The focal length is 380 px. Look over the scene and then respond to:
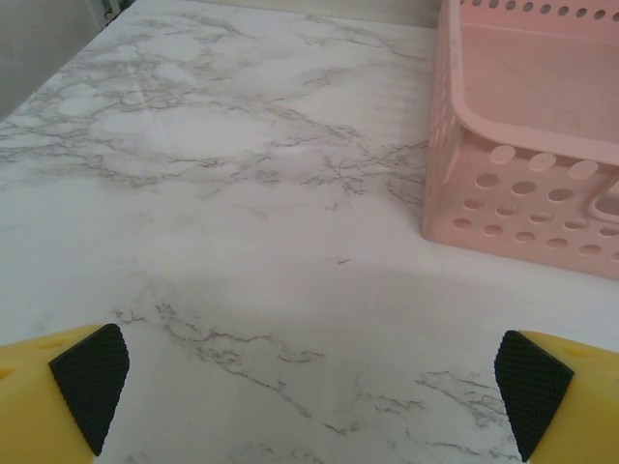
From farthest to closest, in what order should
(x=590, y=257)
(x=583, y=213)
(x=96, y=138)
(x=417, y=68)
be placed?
(x=417, y=68)
(x=96, y=138)
(x=590, y=257)
(x=583, y=213)

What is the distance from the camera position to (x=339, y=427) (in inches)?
5.80

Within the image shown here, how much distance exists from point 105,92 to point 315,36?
0.184m

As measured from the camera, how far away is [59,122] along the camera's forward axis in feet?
0.840

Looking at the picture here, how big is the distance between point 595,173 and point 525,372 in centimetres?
9.0

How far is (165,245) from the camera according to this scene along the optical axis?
0.647ft

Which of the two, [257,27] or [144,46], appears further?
[257,27]

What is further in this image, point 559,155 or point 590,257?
point 590,257

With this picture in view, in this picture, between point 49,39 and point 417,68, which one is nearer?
point 417,68

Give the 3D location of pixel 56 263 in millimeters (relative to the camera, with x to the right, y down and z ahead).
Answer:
(-127, 16, 189)

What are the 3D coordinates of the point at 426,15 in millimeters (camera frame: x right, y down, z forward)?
(117, -214, 371)

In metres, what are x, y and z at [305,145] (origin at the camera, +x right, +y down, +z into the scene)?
(-0.002, -0.056, 0.248)

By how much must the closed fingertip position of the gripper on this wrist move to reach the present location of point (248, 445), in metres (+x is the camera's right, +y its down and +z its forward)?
(-0.024, 0.052, 0.047)

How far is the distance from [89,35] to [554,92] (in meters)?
0.434

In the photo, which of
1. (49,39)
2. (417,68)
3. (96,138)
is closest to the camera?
(96,138)

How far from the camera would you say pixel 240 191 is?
0.726 ft

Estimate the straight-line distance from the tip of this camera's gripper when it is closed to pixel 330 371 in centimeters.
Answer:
7.2

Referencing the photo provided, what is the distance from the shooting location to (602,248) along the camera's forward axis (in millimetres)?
170

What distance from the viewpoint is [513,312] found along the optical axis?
0.179 m

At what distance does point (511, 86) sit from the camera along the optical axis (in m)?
0.289

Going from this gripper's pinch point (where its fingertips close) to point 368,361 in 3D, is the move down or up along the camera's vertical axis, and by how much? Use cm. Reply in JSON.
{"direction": "down", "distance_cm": 2.7}

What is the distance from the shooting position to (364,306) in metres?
0.179

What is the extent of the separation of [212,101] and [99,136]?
0.080m

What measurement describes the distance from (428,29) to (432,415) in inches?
13.32

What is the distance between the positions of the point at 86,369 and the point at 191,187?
154 mm

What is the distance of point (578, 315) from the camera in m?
0.179

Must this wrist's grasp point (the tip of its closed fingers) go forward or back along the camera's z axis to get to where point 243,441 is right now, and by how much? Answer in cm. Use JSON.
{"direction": "forward", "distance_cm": 4.8}
